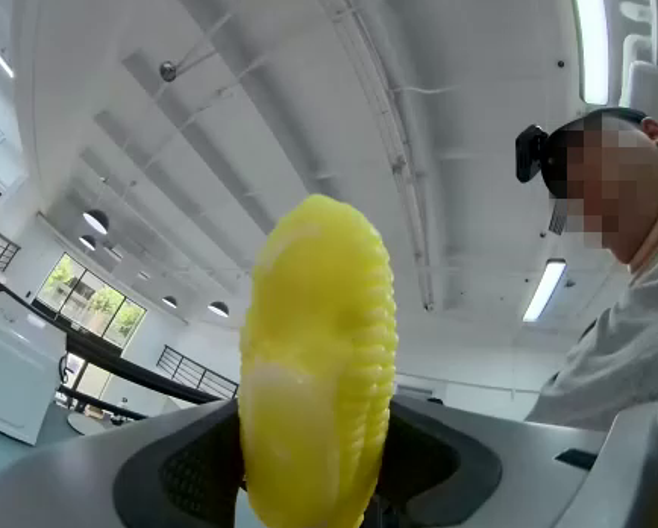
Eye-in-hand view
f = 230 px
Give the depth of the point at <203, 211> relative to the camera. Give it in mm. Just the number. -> 4218
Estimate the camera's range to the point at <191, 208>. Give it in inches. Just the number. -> 161.6
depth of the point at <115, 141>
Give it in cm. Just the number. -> 276.9
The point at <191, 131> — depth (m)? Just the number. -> 2.701
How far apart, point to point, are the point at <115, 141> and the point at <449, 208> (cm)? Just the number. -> 516.6
